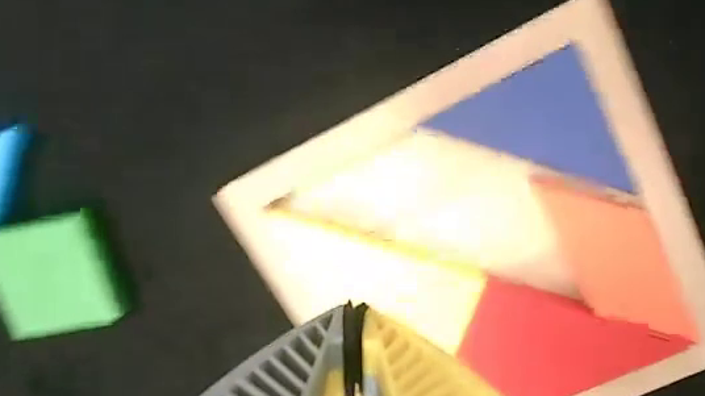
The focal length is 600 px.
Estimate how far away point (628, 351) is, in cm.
18.8
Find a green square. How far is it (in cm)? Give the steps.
Position in the image: (46, 271)
Edge pixels: (36, 221), (61, 331)
Span in the image = √((61 − 36)² + (331 − 221)²) = 113 px
Physical span ≈ 3.5 cm
Distance = focal length × physical span / span in the image = 600 × 3.5 / 113 = 18.6 cm
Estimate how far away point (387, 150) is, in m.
0.172
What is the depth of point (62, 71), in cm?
16.9
